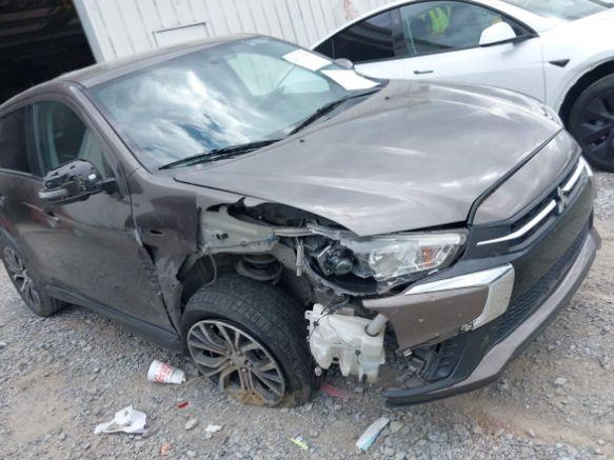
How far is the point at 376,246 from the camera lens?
2.24 meters

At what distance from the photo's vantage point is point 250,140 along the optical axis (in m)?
3.03

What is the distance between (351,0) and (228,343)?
8426 millimetres

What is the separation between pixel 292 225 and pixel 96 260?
57.0 inches

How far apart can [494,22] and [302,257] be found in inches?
141

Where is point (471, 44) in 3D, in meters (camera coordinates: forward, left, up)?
(5.14, -1.44, 1.62)

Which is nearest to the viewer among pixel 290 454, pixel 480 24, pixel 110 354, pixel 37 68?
pixel 290 454

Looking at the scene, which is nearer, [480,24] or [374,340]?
[374,340]

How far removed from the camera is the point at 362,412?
2796mm

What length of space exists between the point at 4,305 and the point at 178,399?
8.98 feet

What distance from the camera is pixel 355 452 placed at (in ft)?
8.41

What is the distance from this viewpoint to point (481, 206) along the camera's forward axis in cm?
225

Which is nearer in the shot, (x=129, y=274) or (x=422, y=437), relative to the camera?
(x=422, y=437)

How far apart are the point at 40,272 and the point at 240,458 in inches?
87.4

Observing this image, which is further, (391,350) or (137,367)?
(137,367)

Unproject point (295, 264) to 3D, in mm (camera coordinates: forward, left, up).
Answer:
(2584, 51, -153)

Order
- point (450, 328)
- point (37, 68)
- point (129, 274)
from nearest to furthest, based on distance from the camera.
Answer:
1. point (450, 328)
2. point (129, 274)
3. point (37, 68)

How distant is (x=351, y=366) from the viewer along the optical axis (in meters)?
2.44

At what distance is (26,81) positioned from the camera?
1812 cm

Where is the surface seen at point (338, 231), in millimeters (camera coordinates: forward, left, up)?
(2288, -123, -4)

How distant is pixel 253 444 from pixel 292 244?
99cm

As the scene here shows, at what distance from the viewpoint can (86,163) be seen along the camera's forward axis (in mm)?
2958

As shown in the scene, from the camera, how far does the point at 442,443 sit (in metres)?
2.50
